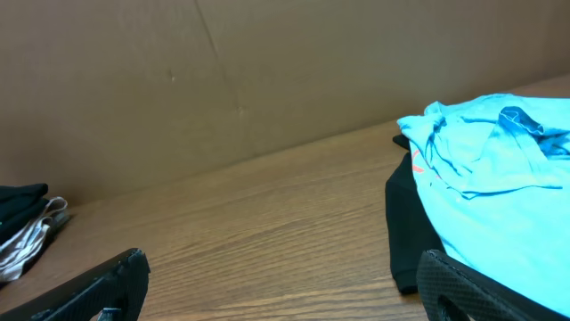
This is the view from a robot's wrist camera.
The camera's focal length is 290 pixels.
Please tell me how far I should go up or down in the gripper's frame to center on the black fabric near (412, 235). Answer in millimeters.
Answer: Move the gripper 135 mm down.
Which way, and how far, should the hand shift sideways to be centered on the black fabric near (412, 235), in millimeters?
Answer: About 141 mm to the right, I think.
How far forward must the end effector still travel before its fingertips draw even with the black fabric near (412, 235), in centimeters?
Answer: 18.0 cm or so.
